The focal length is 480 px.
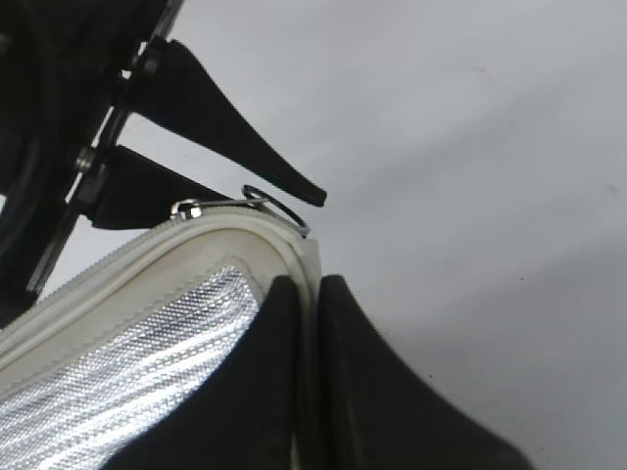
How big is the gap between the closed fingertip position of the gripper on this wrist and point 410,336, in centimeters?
10.7

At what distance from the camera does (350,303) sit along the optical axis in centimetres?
10.2

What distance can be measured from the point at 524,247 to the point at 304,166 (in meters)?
0.119

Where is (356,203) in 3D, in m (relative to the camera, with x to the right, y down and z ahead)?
(0.021, -0.007, 0.248)

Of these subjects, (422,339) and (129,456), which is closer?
(129,456)

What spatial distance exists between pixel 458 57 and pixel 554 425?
183 mm

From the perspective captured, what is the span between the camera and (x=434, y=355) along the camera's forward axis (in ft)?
0.687

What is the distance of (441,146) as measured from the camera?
245 millimetres

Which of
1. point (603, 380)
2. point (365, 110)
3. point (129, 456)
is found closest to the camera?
point (129, 456)

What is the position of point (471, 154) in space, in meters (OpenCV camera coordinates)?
(0.077, -0.031, 0.238)

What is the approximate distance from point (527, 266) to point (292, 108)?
0.508ft

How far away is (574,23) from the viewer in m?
0.245

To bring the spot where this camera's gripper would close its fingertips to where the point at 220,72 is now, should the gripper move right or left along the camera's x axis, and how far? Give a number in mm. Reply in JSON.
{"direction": "left", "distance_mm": 60}

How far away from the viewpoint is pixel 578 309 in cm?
20.0

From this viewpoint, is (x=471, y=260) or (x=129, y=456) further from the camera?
(x=471, y=260)

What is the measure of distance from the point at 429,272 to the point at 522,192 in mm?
57

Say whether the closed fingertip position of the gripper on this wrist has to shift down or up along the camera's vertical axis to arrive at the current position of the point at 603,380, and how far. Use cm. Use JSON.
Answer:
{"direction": "down", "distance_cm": 3.8}

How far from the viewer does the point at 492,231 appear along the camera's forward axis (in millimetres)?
221

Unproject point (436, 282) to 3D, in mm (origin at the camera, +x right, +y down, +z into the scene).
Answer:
(55, 30, 220)

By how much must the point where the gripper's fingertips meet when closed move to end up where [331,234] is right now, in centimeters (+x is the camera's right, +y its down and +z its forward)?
(0.9, -1.7, 12.5)

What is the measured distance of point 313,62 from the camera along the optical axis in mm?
292

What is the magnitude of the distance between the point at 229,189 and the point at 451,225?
12.7 cm

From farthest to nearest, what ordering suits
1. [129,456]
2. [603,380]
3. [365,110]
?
[365,110]
[603,380]
[129,456]

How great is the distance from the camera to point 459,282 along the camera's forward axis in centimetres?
21.7

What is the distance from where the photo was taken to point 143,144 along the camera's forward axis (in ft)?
1.026

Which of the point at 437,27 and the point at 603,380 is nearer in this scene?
the point at 603,380

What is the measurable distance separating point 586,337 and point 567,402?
0.027 meters
